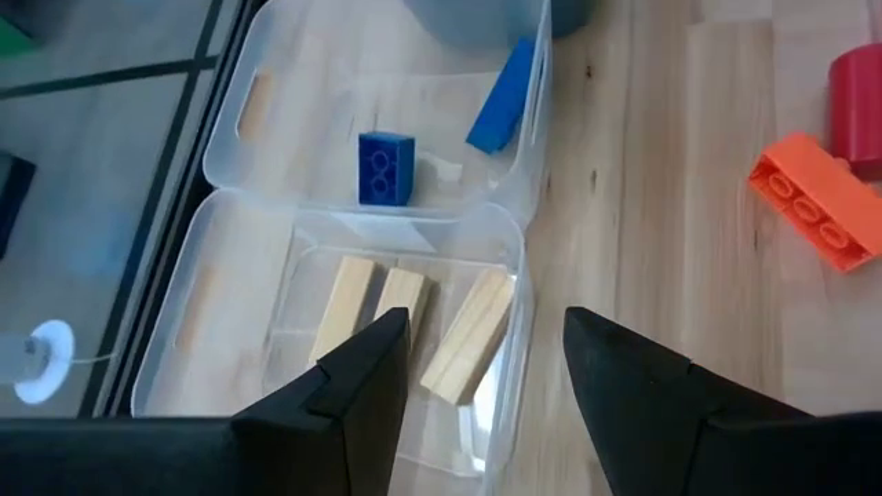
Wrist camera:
Suppose the blue block at (387, 150) gets carried past the orange block at (804, 181) to its far side. Would it go right or left across the image?
Options: left | right
-> right
If the box drawn around the orange block at (804, 181) is expanded until it covers the blue block at (387, 150) too, which vertical edge of the box stays where it was, the right or left one?
Options: left | right
-> right
